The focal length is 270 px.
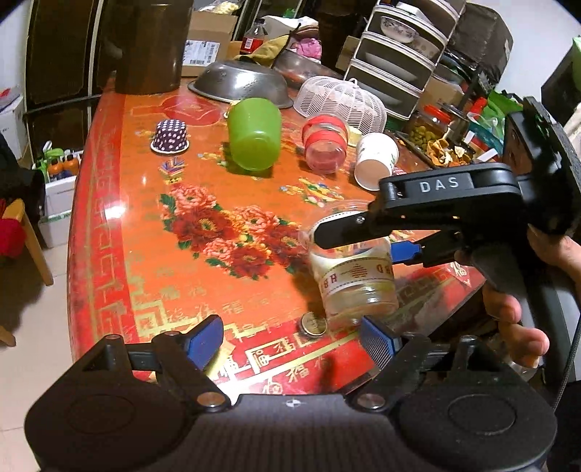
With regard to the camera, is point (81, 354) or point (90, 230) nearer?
point (81, 354)

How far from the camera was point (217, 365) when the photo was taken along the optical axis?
15.7cm

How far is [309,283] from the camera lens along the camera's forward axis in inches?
8.88

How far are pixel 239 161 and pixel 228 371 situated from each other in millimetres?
222

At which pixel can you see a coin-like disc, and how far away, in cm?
[314,324], 19.2 cm

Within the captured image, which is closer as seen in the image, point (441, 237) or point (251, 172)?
point (441, 237)

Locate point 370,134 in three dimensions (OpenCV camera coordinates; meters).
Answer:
(0.124, -0.188, 0.373)

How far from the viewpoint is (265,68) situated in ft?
1.75

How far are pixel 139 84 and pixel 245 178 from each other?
1.217 ft

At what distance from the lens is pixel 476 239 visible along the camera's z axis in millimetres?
141

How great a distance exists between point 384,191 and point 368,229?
3.2 cm

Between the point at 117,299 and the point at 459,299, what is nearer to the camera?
the point at 117,299

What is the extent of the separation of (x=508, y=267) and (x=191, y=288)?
21.1 cm

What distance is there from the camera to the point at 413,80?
58.8 cm

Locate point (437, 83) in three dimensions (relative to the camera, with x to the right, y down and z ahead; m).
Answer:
(0.601, -0.710, 0.814)

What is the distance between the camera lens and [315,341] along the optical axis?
19.0 cm

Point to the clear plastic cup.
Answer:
(354,269)

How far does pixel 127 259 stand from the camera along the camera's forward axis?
0.600ft

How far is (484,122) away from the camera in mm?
773
